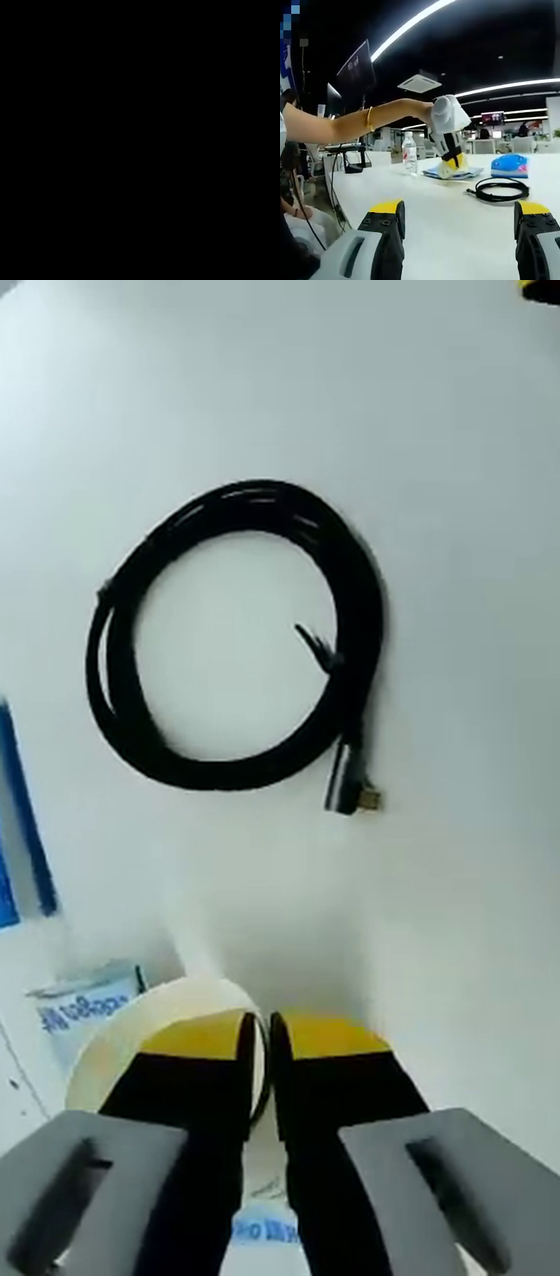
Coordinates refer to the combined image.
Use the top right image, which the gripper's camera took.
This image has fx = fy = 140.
How far back from the lens is the surface at <401, 184>?
[A] 83.8 centimetres
[B] 44.1 centimetres
[C] 23.2 centimetres
[D] 159.3 centimetres
[B]
Is the surface at <392, 131> less than 460 centimetres out from the lens?
[A] Yes
[B] No
[B]
Tell me the distance from the camera to the surface at <489, 71>.
[A] 333.6 centimetres
[B] 168.4 centimetres
[A]
What's the camera depth reading for the surface at <355, 182>?
[A] 46.4 centimetres
[B] 87.0 centimetres
[A]
I need to know which of the surface at <527, 211> and the surface at <491, 71> is farther from the camera.
[A] the surface at <527, 211>
[B] the surface at <491, 71>
[B]
